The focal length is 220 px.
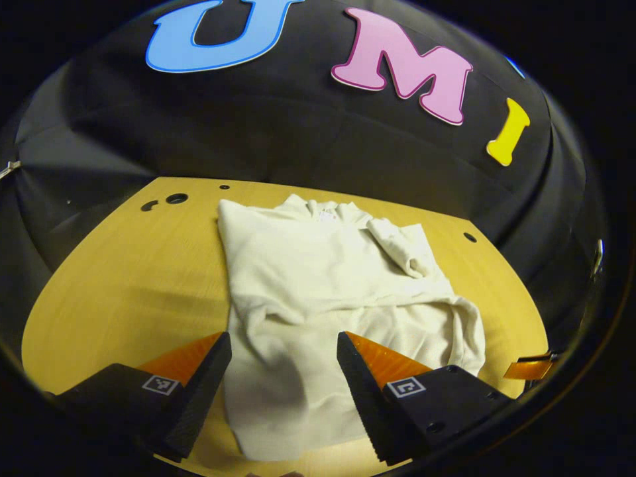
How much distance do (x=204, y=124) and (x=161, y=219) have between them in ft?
0.836

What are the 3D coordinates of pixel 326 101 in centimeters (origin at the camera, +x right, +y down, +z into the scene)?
(3.0, -31.0, 34.3)

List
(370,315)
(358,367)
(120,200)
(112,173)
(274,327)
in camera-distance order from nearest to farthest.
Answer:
(358,367)
(274,327)
(370,315)
(112,173)
(120,200)

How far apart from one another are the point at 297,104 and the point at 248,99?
101mm

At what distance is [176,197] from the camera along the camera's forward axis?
38.0 centimetres

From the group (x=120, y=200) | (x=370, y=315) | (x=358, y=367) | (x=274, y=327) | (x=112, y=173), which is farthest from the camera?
(x=120, y=200)

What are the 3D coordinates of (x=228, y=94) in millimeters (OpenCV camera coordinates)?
(-162, -331, 302)

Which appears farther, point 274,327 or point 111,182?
point 111,182

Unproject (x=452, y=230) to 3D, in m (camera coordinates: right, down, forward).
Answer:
(0.389, -0.029, 0.524)

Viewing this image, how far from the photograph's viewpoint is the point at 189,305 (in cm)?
19.8

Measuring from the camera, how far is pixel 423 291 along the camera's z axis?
0.274 meters

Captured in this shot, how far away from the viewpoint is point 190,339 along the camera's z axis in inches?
6.52

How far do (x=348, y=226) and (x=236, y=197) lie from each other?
0.248 meters

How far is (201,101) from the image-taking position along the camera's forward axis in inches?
11.87

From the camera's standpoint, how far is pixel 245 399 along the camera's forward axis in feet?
0.424

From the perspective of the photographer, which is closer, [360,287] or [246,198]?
[360,287]

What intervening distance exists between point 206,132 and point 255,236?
33.7 cm

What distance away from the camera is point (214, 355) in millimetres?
92

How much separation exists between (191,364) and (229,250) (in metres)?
0.185

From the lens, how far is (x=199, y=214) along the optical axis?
1.133 feet

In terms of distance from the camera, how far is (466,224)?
0.611 meters

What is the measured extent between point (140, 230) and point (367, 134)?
19.83 inches
